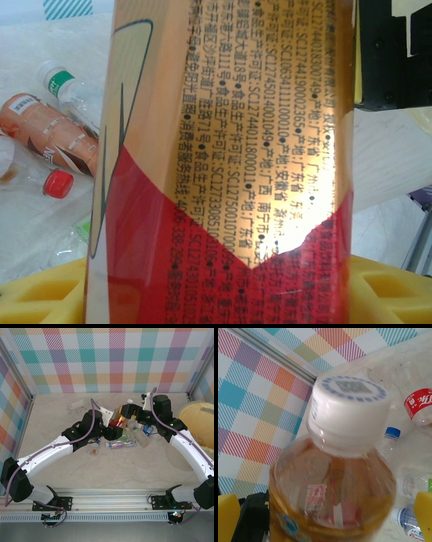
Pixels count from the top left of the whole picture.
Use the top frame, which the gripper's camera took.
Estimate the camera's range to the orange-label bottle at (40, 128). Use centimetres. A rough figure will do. 30 cm
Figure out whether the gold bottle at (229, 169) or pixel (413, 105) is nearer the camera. The gold bottle at (229, 169)
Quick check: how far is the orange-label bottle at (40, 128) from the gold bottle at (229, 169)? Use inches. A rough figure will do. 12 in
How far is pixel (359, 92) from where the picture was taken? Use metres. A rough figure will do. 0.12 m
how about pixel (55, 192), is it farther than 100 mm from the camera Yes
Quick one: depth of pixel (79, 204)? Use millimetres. 322 mm
